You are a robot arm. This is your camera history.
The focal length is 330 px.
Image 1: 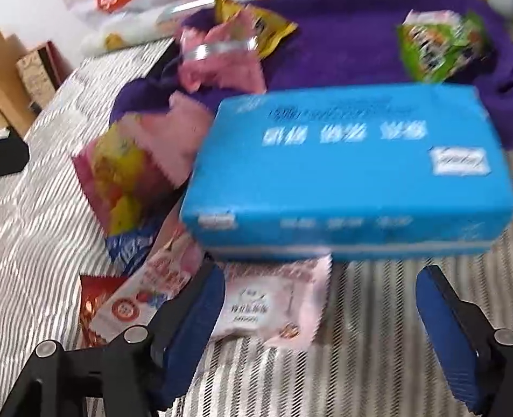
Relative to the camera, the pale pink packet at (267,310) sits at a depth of 16cm.
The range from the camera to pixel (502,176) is 11cm.
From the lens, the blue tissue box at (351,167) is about 14cm away.
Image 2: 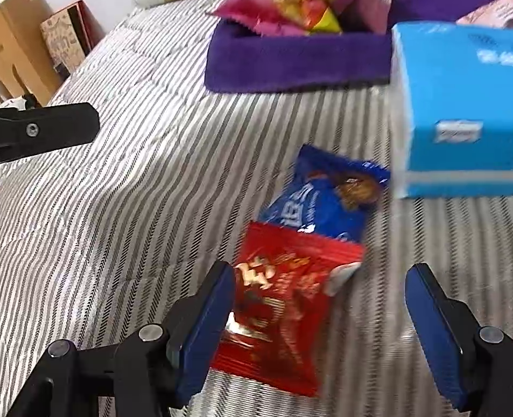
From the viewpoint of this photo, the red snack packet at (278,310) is 12cm away.
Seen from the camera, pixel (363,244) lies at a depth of 15cm.
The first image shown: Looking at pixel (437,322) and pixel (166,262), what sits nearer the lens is pixel (437,322).
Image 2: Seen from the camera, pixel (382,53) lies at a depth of 18cm.
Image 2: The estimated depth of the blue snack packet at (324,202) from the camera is 15cm.
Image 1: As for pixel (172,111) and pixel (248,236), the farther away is pixel (172,111).
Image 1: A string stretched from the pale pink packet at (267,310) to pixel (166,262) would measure 6cm.
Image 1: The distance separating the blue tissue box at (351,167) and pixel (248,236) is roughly 6cm.
